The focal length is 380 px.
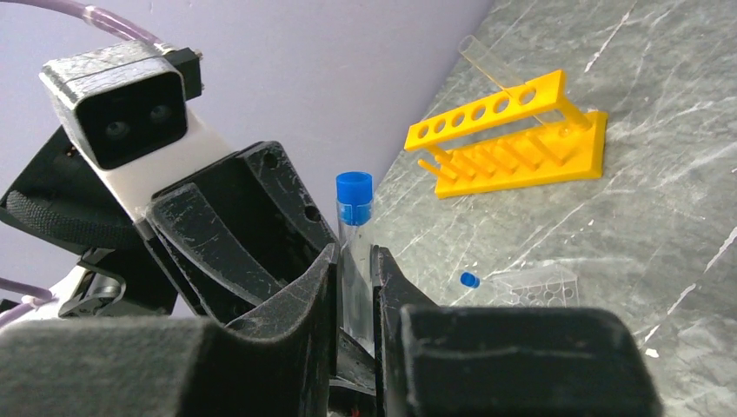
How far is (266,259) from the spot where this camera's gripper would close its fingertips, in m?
0.055

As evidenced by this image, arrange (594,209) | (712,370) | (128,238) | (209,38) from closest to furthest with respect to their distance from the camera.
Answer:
1. (128,238)
2. (712,370)
3. (594,209)
4. (209,38)

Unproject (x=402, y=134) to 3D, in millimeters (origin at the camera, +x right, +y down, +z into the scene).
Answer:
(54, -142, 740)

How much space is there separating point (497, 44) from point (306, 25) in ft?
1.027

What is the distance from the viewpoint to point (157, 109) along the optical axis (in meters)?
0.158

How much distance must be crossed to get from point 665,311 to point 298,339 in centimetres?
35.1

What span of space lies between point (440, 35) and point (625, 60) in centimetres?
34.9

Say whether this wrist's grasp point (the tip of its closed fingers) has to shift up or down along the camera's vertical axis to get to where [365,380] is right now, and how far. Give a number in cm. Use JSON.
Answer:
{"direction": "down", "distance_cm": 5.1}

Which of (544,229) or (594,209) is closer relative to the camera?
(594,209)

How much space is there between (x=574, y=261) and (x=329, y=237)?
0.979 feet

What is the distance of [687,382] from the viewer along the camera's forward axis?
0.275 meters

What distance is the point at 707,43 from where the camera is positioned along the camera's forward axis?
35.7 centimetres

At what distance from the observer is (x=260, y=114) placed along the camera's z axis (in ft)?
2.068

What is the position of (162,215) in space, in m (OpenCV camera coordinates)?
(-0.086, 0.003, 0.151)

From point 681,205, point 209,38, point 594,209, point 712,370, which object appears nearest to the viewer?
point 712,370

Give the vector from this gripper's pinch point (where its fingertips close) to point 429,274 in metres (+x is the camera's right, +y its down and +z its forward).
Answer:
(0.082, 0.076, 0.383)

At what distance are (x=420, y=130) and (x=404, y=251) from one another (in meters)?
0.191

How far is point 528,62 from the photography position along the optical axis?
541 mm

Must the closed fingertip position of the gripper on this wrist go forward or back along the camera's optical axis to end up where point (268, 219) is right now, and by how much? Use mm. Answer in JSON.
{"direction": "forward", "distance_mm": 33}

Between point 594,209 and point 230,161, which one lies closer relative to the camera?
point 230,161

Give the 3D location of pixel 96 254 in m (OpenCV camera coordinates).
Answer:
(-0.176, 0.030, 0.236)

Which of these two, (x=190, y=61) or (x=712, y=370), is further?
(x=712, y=370)

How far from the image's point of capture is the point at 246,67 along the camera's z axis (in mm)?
596

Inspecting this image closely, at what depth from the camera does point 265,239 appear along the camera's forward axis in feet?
0.592

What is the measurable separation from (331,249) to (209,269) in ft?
0.181

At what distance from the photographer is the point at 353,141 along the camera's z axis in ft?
2.323

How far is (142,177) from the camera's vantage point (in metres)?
0.165
